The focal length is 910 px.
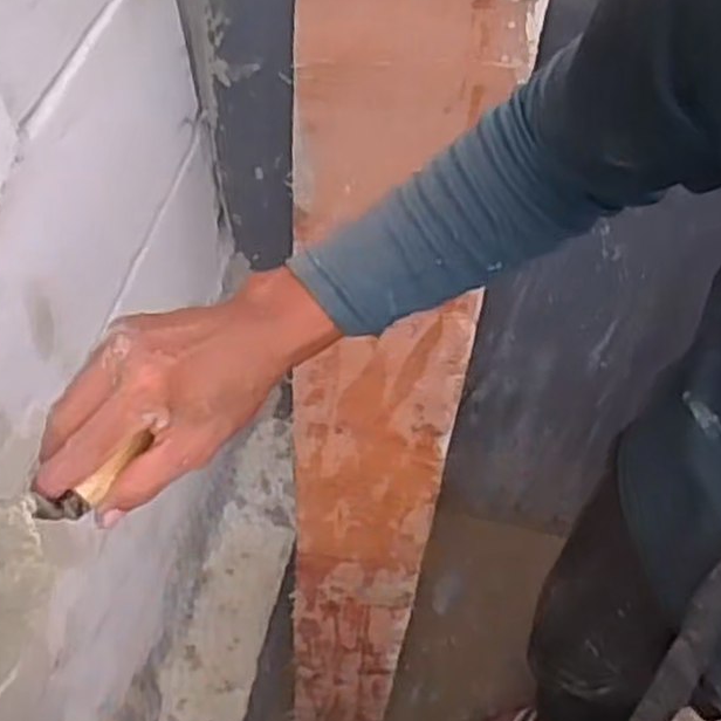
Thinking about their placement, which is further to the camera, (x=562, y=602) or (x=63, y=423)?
(x=562, y=602)

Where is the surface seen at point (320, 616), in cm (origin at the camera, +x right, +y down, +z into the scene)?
(-4.7, 30.2, 113.3)

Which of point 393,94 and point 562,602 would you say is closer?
point 393,94

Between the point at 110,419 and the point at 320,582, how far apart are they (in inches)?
26.50

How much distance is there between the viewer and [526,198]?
48.9 cm

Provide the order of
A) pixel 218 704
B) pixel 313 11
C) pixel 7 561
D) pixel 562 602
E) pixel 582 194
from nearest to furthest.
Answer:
1. pixel 7 561
2. pixel 582 194
3. pixel 313 11
4. pixel 562 602
5. pixel 218 704

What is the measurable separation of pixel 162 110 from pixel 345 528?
1.638 ft

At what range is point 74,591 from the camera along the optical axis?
83.0cm

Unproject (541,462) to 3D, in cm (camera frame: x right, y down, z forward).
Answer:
(25.3, 14.0, 128.5)

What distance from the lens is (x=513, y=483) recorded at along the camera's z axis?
136.4 cm

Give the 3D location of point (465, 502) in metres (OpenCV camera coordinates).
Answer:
(0.169, 0.225, 1.490)

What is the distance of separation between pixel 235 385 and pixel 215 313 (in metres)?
0.05

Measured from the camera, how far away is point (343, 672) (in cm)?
122.1

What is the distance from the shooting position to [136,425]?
46.7cm

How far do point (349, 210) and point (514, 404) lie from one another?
488 mm

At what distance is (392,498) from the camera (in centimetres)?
98.9

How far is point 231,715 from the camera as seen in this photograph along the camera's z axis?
3.878 ft

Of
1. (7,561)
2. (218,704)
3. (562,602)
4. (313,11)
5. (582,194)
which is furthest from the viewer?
(218,704)

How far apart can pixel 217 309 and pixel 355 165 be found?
0.943 feet

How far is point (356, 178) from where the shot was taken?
757 mm

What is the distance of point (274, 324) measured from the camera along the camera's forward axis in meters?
0.50

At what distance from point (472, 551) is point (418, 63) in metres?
0.99

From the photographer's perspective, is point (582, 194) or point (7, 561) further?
point (582, 194)
